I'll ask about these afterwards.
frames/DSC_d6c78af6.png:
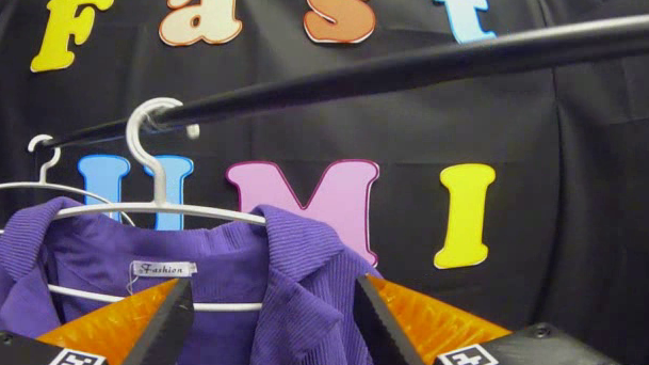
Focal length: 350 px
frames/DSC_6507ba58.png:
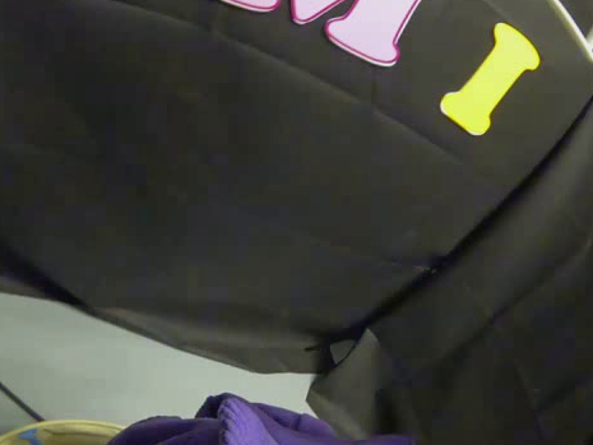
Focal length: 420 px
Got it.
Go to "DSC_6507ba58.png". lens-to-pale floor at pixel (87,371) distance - 892 millimetres
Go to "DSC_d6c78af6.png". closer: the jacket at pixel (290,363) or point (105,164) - The jacket at pixel (290,363)
